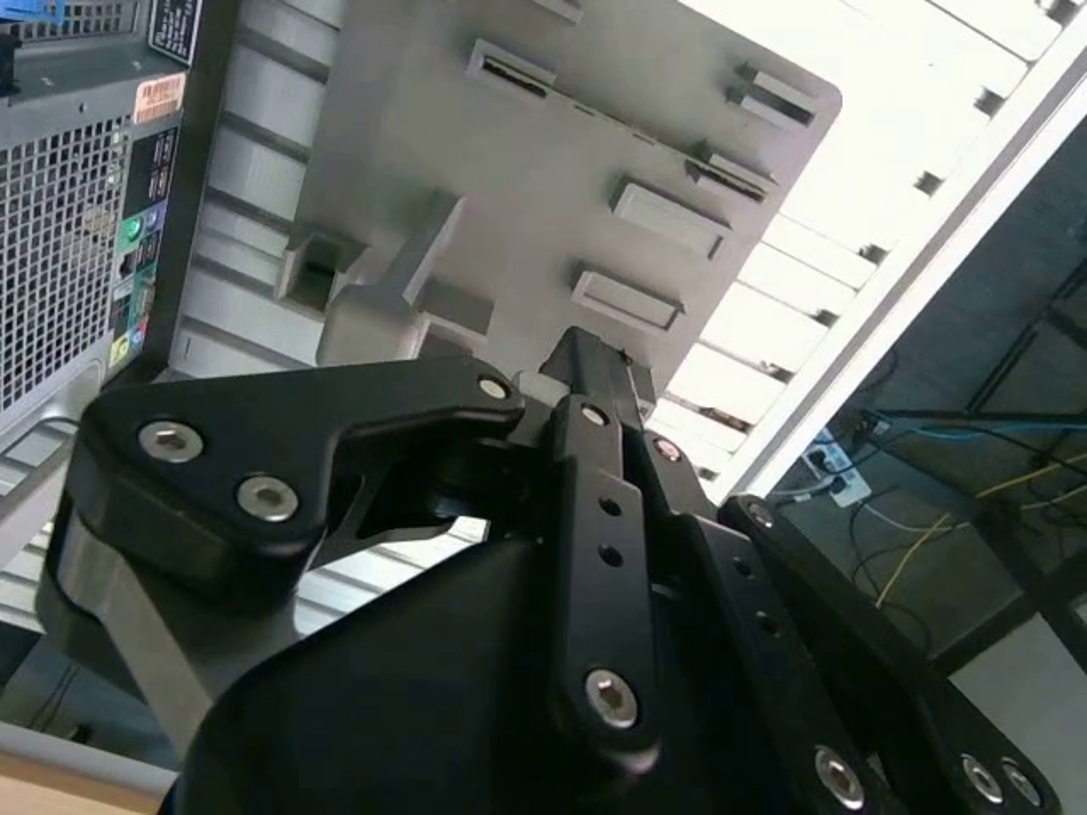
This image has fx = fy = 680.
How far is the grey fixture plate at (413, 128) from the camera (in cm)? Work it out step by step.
Actual span: about 21.4 cm
Opposite edges: (339, 50), (739, 266)
Span in pixels = sqrt((739 - 339)^2 + (266 - 50)^2) = 455 px
Depth = focal length * actual span / span in pixels = 680 * 21.4 / 455 = 32.0 cm
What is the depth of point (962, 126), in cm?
30.9
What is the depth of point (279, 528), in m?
0.071
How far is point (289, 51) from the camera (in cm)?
30.4
